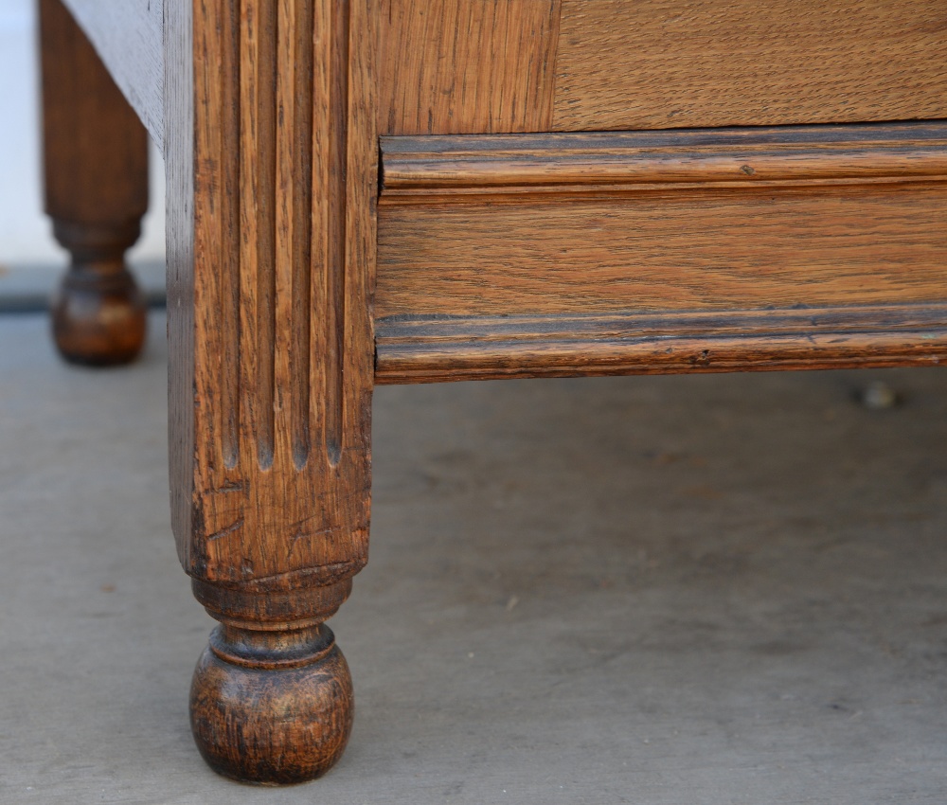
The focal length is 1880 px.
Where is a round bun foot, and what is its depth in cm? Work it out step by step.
Location: (272, 704)
Opposite edges: (190, 713), (351, 694)
Size in pixels = √((351 - 190)² + (713 - 694)²) = 162 px
Real size ≈ 5.2 cm
Depth = focal length × real size / size in pixels = 1880 × 5.2 / 162 = 60.3 cm
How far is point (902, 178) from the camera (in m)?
0.59
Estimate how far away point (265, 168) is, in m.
0.55
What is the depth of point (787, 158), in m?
0.58
